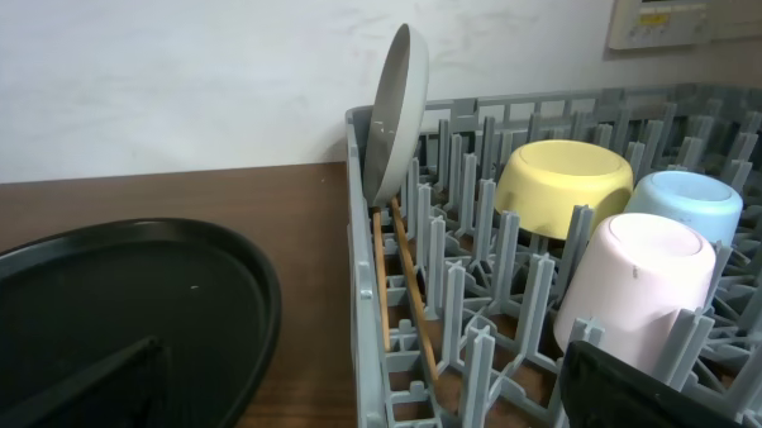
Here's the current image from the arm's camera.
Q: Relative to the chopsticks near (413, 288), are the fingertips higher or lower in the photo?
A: lower
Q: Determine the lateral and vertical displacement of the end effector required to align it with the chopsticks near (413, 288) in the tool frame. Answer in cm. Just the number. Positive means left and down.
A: [-3.9, 12.4]
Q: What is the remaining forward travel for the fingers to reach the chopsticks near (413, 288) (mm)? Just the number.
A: 204
